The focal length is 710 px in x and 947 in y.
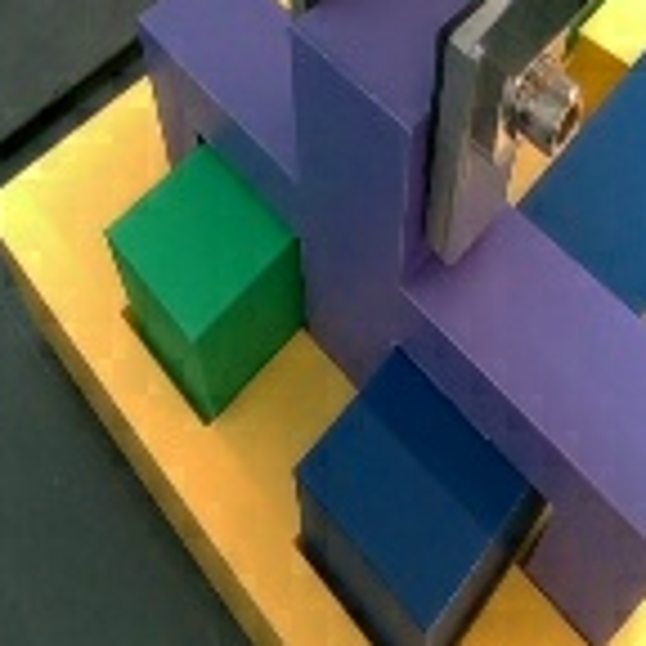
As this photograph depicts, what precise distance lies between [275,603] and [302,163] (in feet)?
0.245

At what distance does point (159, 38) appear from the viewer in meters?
0.181

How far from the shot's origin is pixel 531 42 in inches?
4.22

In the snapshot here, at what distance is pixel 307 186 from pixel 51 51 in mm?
208

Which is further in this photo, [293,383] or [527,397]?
[293,383]

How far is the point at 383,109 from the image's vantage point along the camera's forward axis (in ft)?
0.396

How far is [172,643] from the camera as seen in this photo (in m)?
0.212

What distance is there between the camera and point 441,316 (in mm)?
142

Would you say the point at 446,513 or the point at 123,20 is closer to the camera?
the point at 446,513

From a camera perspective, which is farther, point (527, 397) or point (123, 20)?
point (123, 20)

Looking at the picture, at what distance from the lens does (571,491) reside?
131 millimetres

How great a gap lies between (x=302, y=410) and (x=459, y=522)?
5.8cm

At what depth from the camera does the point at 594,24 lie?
0.808ft

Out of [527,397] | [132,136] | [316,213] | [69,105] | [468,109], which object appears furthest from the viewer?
[69,105]

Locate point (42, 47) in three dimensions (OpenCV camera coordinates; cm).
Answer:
(-12.4, -9.2, 31.1)

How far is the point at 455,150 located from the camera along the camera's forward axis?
0.117m

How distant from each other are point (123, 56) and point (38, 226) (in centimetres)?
14.2

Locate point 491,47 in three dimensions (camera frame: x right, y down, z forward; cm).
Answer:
(2.6, -3.2, 10.6)

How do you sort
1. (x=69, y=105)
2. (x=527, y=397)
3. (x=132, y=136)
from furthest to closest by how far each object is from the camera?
1. (x=69, y=105)
2. (x=132, y=136)
3. (x=527, y=397)

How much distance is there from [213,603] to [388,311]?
0.103 meters

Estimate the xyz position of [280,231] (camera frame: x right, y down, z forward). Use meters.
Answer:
(-0.010, -0.017, 0.175)

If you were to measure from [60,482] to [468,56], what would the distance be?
0.187m

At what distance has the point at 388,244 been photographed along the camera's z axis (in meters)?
0.140
